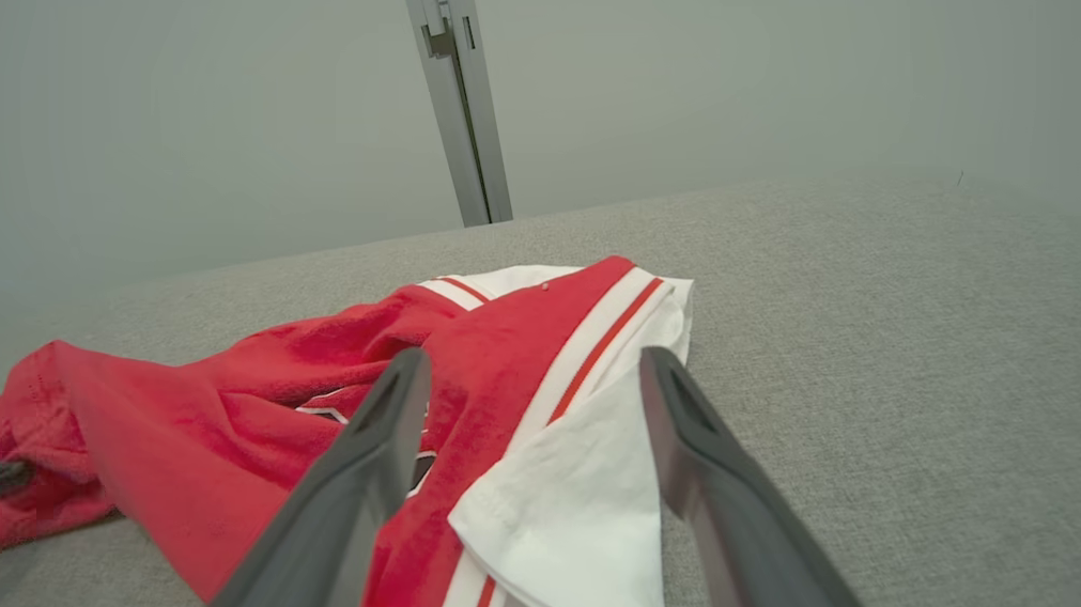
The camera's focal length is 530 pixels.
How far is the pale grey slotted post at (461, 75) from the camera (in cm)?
65.6
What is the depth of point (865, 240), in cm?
32.2
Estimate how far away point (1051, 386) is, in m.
0.210
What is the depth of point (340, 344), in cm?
27.0
